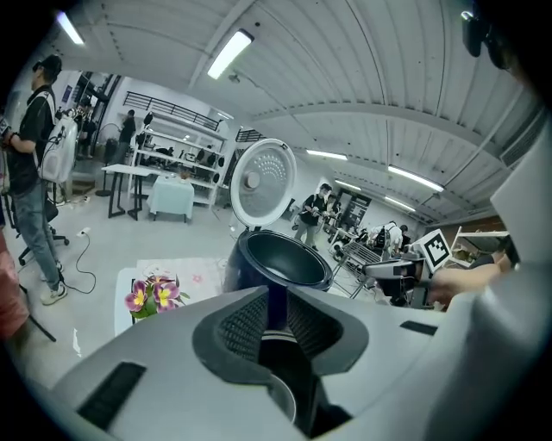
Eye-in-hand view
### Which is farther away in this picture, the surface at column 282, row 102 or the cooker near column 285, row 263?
surface at column 282, row 102

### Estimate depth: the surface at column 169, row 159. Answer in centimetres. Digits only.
227.0

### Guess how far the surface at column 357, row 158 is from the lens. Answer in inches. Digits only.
124.6

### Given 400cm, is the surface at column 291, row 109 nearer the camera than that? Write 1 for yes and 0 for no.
1

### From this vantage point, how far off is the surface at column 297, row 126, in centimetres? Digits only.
277.3

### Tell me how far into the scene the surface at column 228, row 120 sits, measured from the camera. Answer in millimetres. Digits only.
2984

